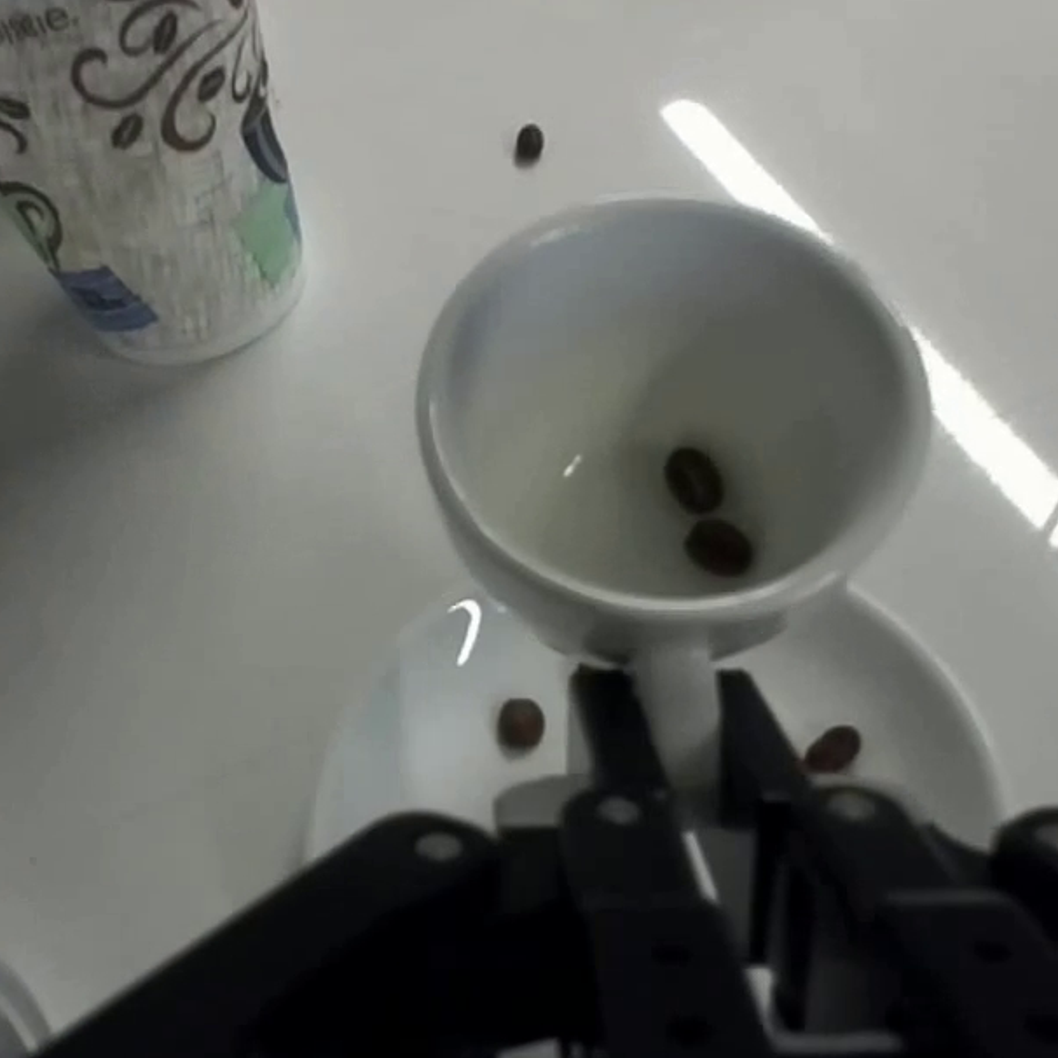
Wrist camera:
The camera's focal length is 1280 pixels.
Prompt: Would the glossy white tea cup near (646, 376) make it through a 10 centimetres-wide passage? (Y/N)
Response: Y

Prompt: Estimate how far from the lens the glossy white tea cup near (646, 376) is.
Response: Maybe 18.6 centimetres.

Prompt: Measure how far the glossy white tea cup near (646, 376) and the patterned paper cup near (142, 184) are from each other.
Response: Looks like 13.2 centimetres.

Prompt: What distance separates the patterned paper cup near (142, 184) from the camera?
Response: It's roughly 26.5 centimetres from the lens.

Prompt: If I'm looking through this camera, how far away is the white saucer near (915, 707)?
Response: The camera is 23.2 centimetres from the white saucer near (915, 707).

